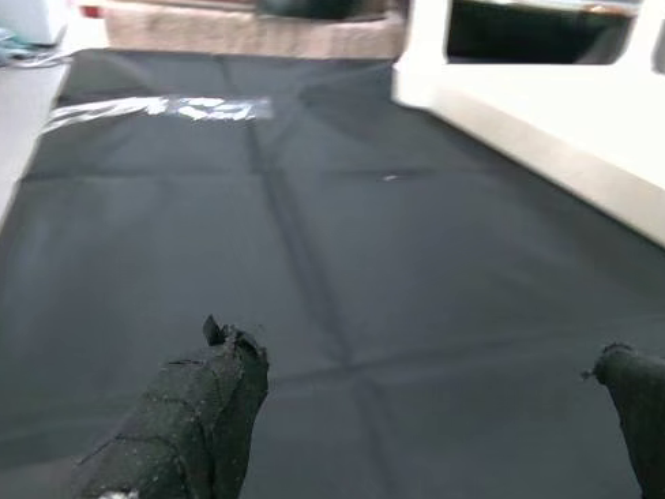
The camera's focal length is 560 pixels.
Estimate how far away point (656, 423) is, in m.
0.086
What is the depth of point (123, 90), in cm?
51.3
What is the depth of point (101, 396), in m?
0.207
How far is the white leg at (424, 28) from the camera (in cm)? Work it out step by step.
Physical size ≈ 3.8 cm
Opposite edges: (409, 25), (447, 33)
Size in the image = √((447 − 409)² + (33 − 25)²) = 39 px
Depth = focal length × physical size / size in the image = 560 × 3.8 / 39 = 54.6 cm
